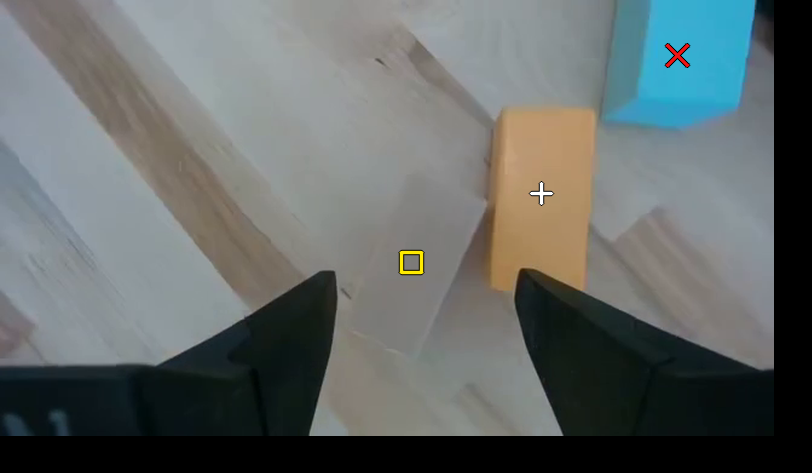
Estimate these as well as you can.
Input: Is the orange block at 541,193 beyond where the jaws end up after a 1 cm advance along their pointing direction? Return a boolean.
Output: true
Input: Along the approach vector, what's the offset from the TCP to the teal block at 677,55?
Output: around 3.3 cm
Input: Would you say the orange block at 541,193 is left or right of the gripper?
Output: right
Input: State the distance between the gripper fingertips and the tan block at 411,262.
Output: around 2.8 cm
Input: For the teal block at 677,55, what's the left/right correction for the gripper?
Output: right by 7.7 cm
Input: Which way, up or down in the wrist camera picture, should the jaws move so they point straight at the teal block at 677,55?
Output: up
